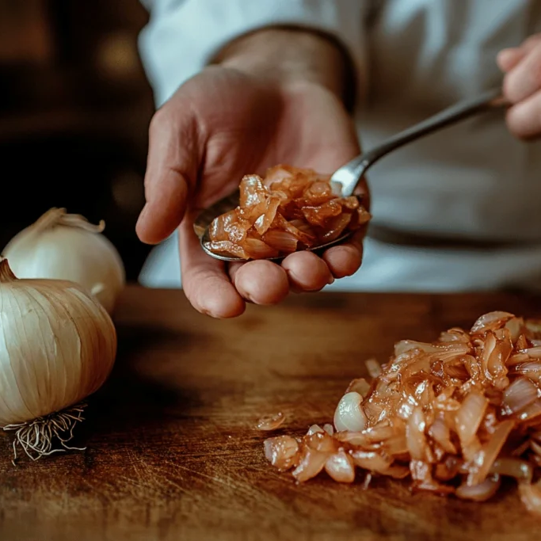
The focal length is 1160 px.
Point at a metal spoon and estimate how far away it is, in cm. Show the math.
Location: (356, 165)
Edges: (200, 241), (502, 97)
Size in the image = √((502 - 200)² + (241 - 97)²) = 335 px
Physical size ≈ 16.3 cm
Distance = focal length · physical size / size in the image = 1160 · 16.3 / 335 = 56.4 cm
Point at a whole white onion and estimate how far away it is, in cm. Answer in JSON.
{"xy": [26, 356], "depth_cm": 48.2}
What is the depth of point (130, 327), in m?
0.62
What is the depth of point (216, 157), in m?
0.56
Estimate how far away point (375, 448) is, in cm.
47.1
